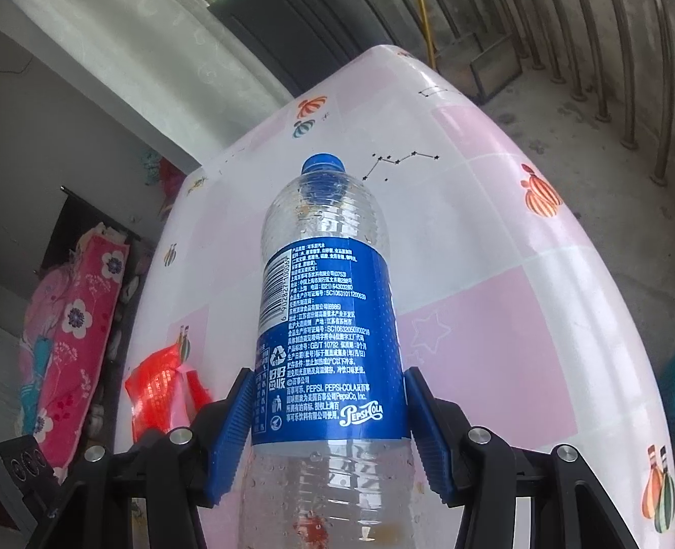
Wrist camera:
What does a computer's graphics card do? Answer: It produces the images that are shown on the screen.
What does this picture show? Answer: It shows a gripper's two jaws on either side of a clear plastic Pepsi bottle on a pink and white covered table.
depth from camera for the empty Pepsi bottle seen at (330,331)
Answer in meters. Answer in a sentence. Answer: The distance between the lens and the empty Pepsi bottle seen at (330,331) is 0.11 m.
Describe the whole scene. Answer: A black gripper with blue pads is around a clear plastic bottle with a blue label, on a table with a shiny pink and white cover printed with balloons. A crumpled red and pink item lies on the left side of the table. Further back are a pale curtain, metal bars and a bright pink flowered fabric.
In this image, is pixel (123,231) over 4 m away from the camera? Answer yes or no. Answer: No
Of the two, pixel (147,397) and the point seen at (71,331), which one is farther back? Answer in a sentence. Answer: As for pixel (147,397) and the point seen at (71,331), the farther away is the point seen at (71,331).
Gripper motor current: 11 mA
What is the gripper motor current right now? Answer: The gripper motor current is 11 mA.
